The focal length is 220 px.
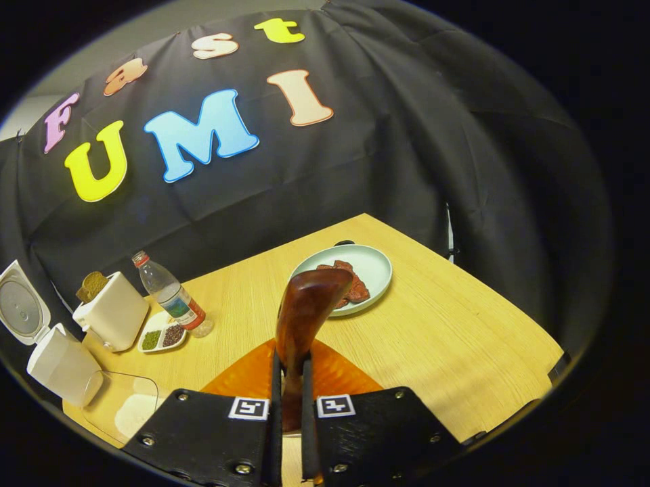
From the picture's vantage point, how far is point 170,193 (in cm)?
56.8

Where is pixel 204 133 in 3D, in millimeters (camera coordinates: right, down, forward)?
(-368, -411, 543)

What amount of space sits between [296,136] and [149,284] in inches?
24.69

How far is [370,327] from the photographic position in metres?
0.293

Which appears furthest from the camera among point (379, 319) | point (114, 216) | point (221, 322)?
point (114, 216)

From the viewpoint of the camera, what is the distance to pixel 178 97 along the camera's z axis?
1.497ft

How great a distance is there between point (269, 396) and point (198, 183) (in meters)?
0.705

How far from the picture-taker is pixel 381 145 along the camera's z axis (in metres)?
0.679

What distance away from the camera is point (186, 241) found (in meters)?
0.633

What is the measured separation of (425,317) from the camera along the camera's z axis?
0.904ft

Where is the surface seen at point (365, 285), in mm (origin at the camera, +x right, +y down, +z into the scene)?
(71, 81, 371)

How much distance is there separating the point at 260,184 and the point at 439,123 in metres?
0.625

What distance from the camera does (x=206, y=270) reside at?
2.251 ft

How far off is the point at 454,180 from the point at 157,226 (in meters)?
0.978

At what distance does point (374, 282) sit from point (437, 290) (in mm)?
113

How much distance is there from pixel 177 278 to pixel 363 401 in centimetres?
81.4

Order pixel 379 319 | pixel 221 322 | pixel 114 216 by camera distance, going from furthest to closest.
pixel 114 216 > pixel 221 322 > pixel 379 319

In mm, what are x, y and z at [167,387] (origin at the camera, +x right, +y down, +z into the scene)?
(-261, 295, 224)

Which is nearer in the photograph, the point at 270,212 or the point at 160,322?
the point at 160,322

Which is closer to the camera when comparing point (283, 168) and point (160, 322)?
point (160, 322)

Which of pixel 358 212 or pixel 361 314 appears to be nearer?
pixel 361 314

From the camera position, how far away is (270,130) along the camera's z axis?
1.976 ft

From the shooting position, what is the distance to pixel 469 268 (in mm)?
627
